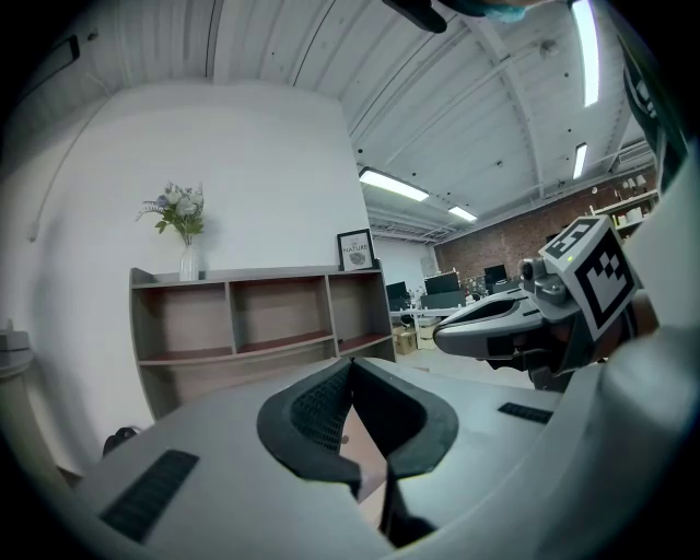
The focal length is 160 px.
From where this photo was taken, how far away is the spot at x=304, y=137 in inches? Digits only. -> 34.1
Order the spot at x=254, y=307 and the spot at x=416, y=273 by distance to the camera: which is closest? -> spot at x=254, y=307
is the spot at x=269, y=246 more distant from the lens than the spot at x=252, y=281
Answer yes or no. -> yes
how far between the spot at x=304, y=137 and the spot at x=198, y=277
Measure in inches. Digits only. -> 40.5
Could you check if the spot at x=225, y=185 is closer to the camera than 50 in? Answer yes or no. -> yes
Give the depth of the spot at x=198, y=277 relative to the camera. Measure in inches. Digits only. -> 19.5
